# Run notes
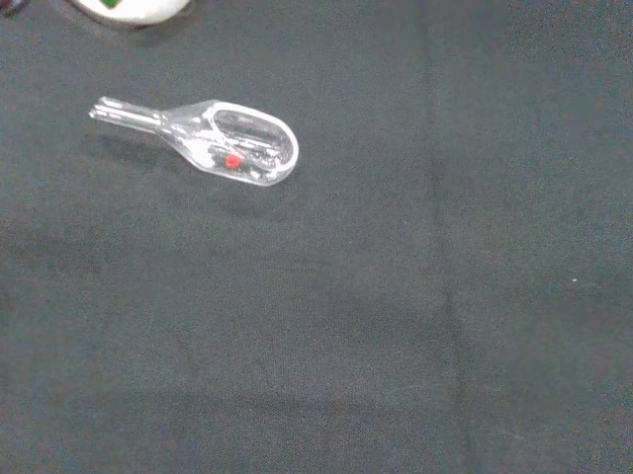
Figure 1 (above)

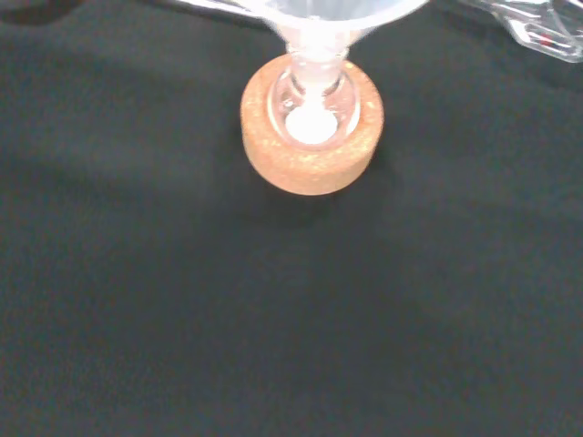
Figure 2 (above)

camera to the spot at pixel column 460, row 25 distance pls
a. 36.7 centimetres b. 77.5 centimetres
a

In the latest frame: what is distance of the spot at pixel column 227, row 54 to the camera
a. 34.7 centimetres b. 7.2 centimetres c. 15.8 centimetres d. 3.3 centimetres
a

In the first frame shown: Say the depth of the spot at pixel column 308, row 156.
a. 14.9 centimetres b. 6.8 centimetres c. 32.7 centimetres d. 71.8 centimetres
c

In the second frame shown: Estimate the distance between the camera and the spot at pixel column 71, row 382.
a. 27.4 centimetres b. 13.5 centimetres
a

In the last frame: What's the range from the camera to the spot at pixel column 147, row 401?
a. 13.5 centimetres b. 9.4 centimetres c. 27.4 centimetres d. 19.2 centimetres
c

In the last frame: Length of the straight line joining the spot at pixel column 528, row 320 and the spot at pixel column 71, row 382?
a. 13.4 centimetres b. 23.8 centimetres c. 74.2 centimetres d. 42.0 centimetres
b

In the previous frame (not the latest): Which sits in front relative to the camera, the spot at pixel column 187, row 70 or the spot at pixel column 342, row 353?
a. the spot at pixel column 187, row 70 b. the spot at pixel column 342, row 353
b

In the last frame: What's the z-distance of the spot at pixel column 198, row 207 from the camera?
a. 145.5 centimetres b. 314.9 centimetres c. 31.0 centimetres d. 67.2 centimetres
c

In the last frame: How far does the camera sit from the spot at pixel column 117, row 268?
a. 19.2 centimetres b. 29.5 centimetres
b

